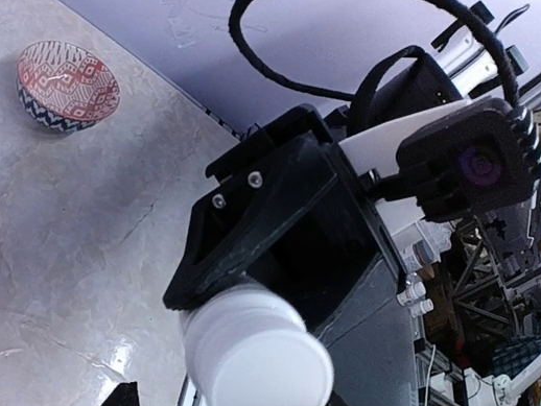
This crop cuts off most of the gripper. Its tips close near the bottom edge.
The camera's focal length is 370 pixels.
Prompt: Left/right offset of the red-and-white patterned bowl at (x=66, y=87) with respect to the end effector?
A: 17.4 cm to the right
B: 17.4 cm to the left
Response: B

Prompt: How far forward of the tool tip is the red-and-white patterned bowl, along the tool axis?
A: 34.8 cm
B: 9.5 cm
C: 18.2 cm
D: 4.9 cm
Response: A

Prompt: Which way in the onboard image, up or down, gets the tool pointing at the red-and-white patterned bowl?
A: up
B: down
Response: A

